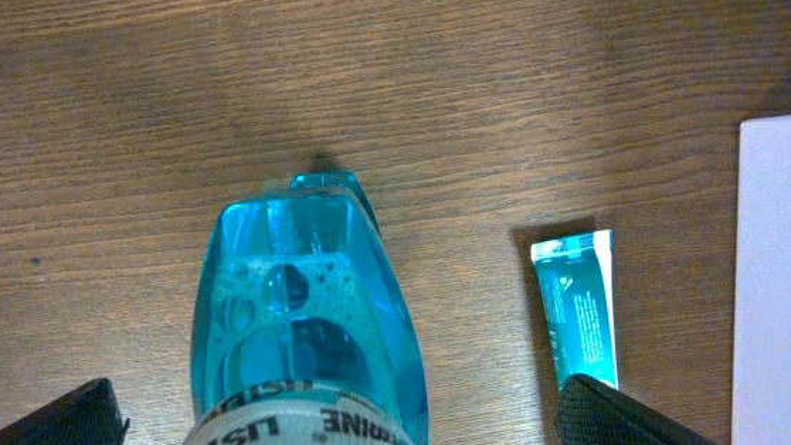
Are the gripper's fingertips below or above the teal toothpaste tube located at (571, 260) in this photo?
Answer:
below
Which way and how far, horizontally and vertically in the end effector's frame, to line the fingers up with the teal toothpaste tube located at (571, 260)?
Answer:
right: 9.6 centimetres, down: 2.0 centimetres
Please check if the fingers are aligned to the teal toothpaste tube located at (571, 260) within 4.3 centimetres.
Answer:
no
